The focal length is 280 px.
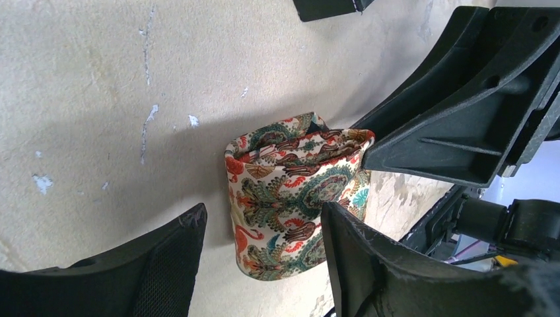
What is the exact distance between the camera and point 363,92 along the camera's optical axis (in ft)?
0.822

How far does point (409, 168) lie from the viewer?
180 mm

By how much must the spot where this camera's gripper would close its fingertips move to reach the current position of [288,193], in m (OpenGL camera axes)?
(0.010, 0.009, 0.006)

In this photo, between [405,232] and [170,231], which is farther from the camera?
[405,232]

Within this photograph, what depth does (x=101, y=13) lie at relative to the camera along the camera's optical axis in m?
0.119

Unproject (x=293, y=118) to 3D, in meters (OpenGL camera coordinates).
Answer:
(0.006, 0.029, -0.193)

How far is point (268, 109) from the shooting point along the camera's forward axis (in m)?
0.187

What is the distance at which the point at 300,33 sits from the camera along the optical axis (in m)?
0.190

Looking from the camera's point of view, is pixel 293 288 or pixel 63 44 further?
pixel 293 288

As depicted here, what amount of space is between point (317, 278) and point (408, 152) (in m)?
0.154

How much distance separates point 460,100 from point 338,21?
0.106 meters

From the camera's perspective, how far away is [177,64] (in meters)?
0.143

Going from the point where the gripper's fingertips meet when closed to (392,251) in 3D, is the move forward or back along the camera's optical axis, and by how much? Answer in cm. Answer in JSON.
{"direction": "back", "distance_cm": 6.3}

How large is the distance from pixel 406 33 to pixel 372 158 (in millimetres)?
175

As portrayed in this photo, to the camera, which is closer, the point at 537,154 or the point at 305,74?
the point at 305,74

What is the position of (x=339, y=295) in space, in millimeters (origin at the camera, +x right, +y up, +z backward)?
(24, -58, -121)

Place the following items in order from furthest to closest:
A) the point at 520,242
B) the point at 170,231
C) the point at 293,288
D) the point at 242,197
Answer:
the point at 520,242 → the point at 293,288 → the point at 242,197 → the point at 170,231

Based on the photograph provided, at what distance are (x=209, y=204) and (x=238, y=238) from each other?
0.028 m

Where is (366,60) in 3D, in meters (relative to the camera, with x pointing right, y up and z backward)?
(0.071, 0.087, -0.244)

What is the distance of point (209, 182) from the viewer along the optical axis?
16.9cm

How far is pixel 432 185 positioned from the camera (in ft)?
1.324

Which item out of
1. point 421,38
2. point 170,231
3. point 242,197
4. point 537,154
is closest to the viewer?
point 170,231

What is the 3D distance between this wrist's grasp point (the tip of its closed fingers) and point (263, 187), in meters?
0.014

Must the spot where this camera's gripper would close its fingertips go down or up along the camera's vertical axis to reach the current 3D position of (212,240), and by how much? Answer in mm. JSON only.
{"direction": "down", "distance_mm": 25}

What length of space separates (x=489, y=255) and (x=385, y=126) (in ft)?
1.157

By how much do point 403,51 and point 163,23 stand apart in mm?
231

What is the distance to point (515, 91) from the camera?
15.6 cm
